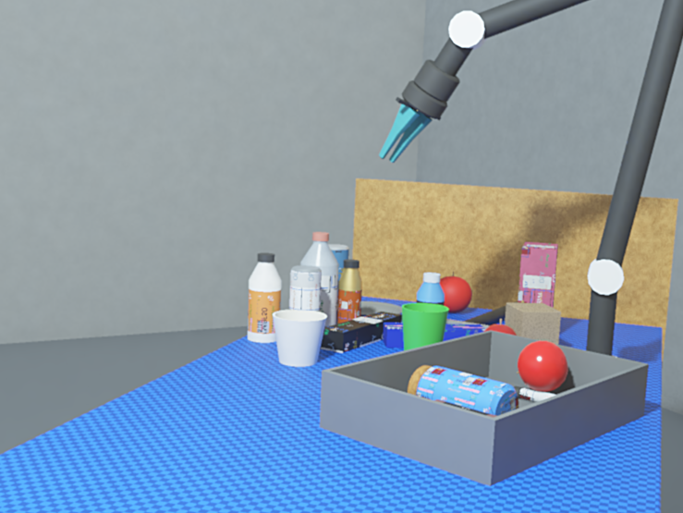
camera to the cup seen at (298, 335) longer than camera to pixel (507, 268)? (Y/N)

N

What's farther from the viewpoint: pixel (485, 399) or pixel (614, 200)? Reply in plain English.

Pixel (614, 200) is farther.

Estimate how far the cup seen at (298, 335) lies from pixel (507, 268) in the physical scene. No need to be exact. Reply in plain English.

Approximately 0.8 m.

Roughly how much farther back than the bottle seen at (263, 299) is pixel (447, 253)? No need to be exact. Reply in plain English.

Depth difference is 0.6 m.

